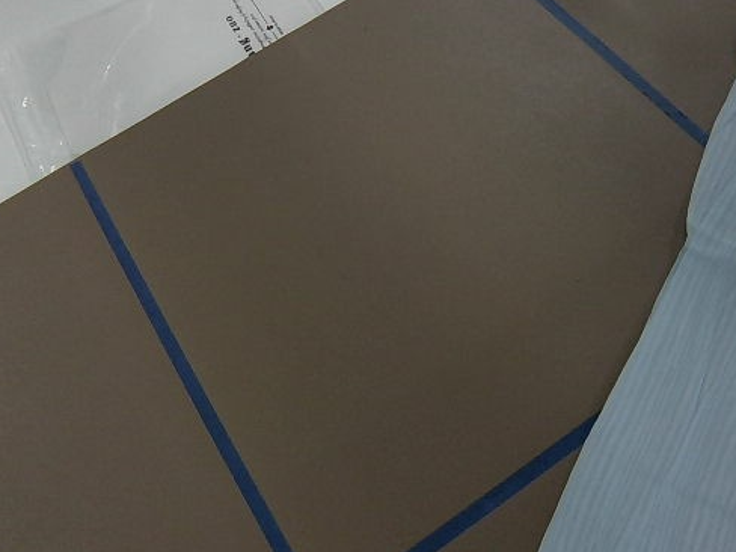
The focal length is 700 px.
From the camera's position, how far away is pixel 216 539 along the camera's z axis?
447 mm

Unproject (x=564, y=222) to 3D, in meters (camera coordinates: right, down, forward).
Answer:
(0.140, -0.038, 0.500)

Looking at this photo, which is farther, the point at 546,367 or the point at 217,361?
the point at 217,361

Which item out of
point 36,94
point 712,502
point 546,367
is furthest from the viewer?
point 36,94

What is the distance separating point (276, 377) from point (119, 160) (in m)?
0.23

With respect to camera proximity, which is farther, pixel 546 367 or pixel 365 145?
pixel 365 145

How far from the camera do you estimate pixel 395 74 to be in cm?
57.1

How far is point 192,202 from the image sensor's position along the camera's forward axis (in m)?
0.55

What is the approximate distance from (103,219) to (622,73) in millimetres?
423

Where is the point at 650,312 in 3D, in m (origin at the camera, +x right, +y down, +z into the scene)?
(0.187, 0.024, 0.466)

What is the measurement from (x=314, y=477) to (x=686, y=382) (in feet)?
0.80

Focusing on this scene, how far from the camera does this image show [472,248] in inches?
19.76

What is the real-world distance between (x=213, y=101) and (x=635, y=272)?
0.36m

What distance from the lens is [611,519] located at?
42.0 cm

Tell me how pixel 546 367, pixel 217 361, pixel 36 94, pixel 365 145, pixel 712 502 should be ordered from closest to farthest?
pixel 712 502 < pixel 546 367 < pixel 217 361 < pixel 365 145 < pixel 36 94

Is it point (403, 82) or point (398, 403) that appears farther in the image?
point (403, 82)

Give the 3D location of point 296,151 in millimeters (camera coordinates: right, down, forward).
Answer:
(-57, -99, 554)

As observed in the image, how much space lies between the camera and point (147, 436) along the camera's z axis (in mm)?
478

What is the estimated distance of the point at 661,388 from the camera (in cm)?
44.5

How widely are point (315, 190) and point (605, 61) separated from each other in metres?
0.25

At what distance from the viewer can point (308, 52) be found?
1.943ft

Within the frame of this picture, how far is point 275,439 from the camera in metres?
0.47

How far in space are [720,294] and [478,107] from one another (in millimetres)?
221
